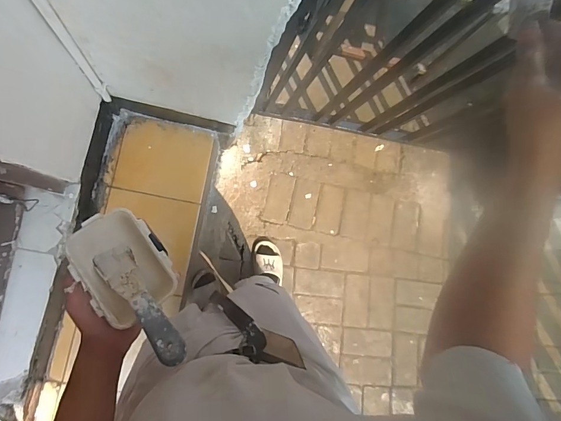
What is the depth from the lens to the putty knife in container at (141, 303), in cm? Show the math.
Edges: (106, 250), (181, 362)
True size across the line of sight ≈ 16.9 cm
Size in pixels = √((181 - 106)² + (362 - 250)²) = 135 px
Focal length ≈ 370 px
Depth = focal length × true size / size in pixels = 370 × 16.9 / 135 = 46.3 cm
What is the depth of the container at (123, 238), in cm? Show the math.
Edges: (98, 214), (159, 304)
True size across the line of sight ≈ 14.4 cm
Size in pixels = √((159 - 98)² + (304 - 214)²) = 109 px
Depth = focal length × true size / size in pixels = 370 × 14.4 / 109 = 48.9 cm
